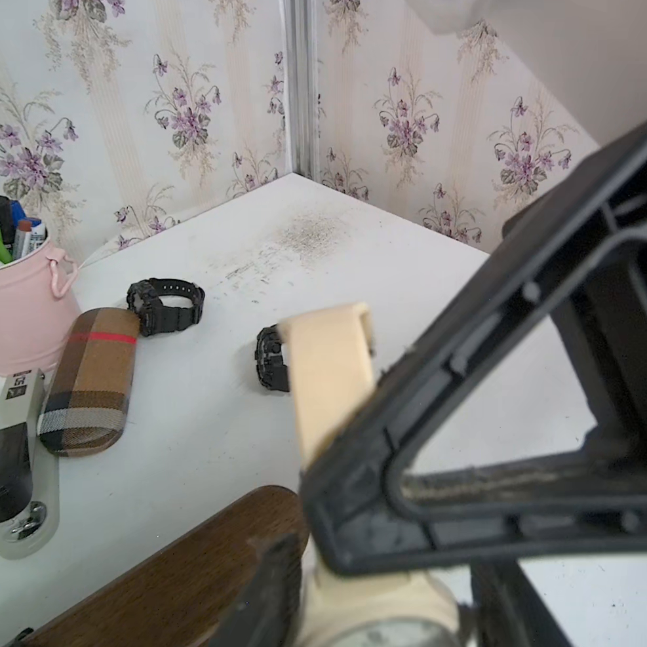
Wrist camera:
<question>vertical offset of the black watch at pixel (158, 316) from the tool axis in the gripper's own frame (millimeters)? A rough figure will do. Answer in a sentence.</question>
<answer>It's 134 millimeters down in the gripper's frame.</answer>
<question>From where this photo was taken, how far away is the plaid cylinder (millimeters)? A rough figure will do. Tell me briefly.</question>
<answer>Roughly 369 millimeters.</answer>
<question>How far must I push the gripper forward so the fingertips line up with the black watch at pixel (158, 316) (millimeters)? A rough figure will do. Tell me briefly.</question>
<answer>344 millimeters in the pointing direction.</answer>
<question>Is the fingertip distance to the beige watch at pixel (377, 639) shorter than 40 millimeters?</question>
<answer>yes</answer>
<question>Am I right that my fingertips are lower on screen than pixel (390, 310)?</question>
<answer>Yes.</answer>
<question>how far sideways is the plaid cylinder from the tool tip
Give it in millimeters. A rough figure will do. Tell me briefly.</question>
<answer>Best guess: 255 millimeters left.</answer>
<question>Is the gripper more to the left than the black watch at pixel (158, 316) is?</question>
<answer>no</answer>
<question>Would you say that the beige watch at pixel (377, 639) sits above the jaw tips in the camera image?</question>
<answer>No.</answer>
